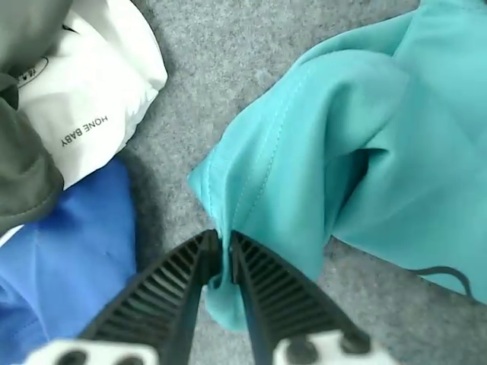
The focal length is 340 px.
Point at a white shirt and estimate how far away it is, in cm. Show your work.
Position in the image: (99, 84)
Opposite edges: (46, 57), (137, 124)
Apparent span = √((137 − 46)² + (124 − 57)²) = 113 px
Actual span ≈ 5.6 cm
Distance = focal length × actual span ÷ apparent span = 340 × 5.6 ÷ 113 = 16.8 cm
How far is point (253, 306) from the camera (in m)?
0.093
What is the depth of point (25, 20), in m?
0.168
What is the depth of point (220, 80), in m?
0.191
